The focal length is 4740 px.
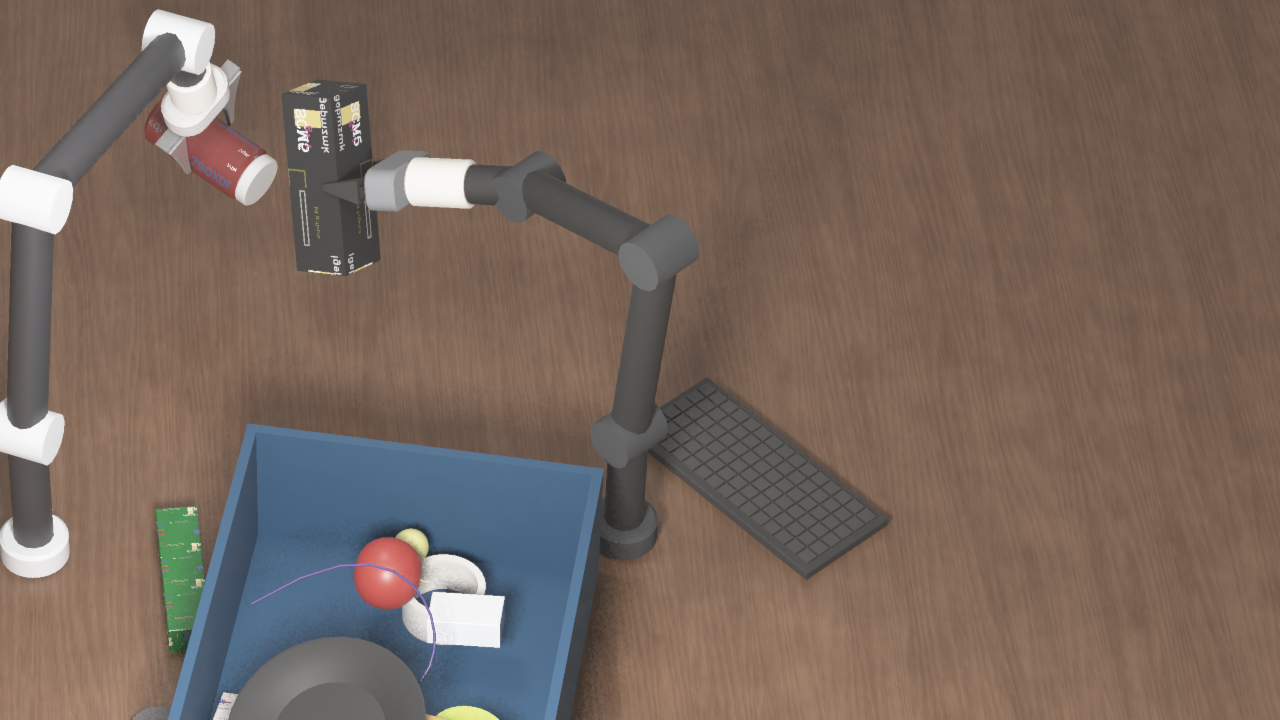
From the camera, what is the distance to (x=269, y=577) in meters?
5.334

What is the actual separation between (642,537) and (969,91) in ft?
2.986

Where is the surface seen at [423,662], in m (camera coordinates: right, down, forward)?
(-0.240, 0.335, 5.255)

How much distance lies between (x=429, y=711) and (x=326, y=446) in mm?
318

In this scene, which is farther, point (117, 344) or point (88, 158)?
point (117, 344)

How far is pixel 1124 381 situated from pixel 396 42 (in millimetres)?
1047

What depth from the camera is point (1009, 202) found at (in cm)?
582.7

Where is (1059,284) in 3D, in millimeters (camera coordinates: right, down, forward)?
(507, -91, 5729)

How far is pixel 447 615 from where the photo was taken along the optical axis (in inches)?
204.38

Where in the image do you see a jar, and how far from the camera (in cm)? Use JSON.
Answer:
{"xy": [222, 158], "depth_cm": 551.8}

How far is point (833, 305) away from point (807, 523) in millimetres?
376

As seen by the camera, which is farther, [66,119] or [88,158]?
[66,119]

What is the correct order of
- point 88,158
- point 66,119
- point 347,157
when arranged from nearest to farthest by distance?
point 88,158, point 347,157, point 66,119

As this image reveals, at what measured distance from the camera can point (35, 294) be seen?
5.072 meters

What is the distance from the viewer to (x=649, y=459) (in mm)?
5493

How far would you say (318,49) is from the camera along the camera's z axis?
597.1cm

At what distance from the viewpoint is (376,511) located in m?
5.327

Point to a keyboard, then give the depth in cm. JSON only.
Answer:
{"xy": [762, 480], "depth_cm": 545.4}

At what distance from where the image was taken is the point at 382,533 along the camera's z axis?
535.1cm
